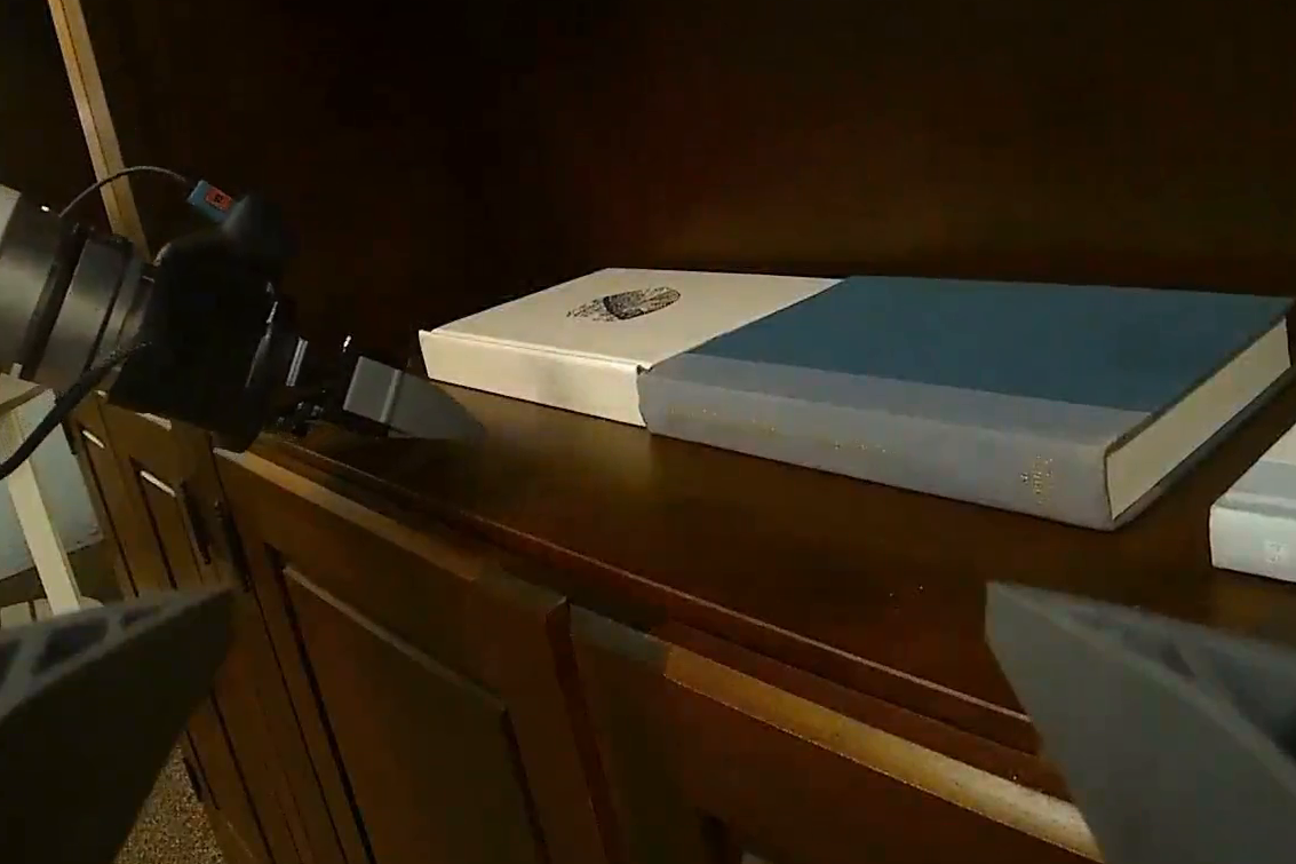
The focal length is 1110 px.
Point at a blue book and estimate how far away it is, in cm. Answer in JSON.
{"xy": [1020, 395], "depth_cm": 40.0}
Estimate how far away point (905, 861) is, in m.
0.30
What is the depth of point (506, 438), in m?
0.59
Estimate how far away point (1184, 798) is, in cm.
7.9
